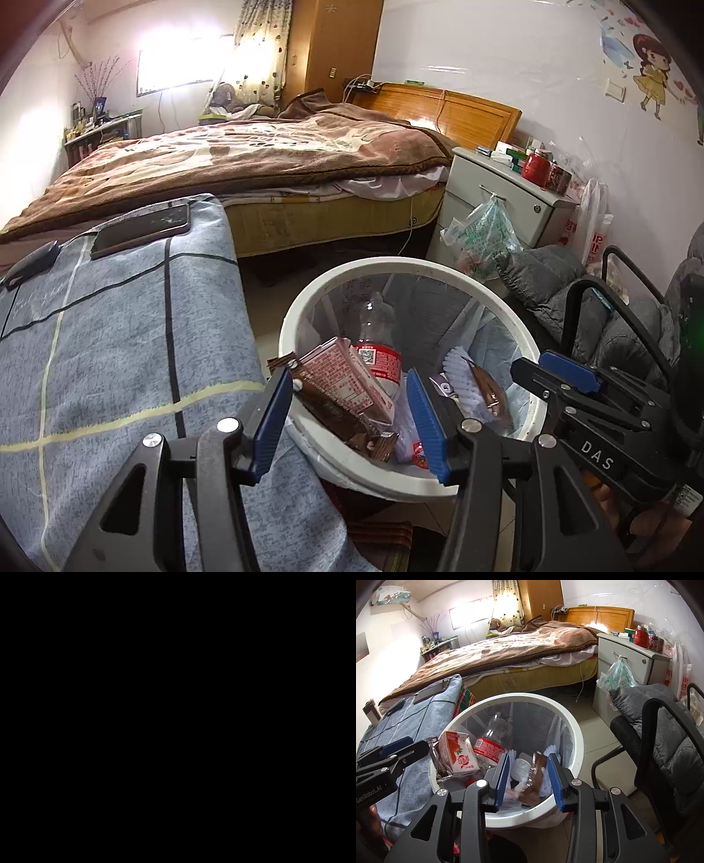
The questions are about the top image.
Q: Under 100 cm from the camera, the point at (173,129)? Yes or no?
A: No
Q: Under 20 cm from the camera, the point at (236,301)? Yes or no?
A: No
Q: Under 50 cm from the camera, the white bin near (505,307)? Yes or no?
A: Yes
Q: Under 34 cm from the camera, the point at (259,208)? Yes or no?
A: No
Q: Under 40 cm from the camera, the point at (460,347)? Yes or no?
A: Yes
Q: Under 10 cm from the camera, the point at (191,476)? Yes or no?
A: Yes
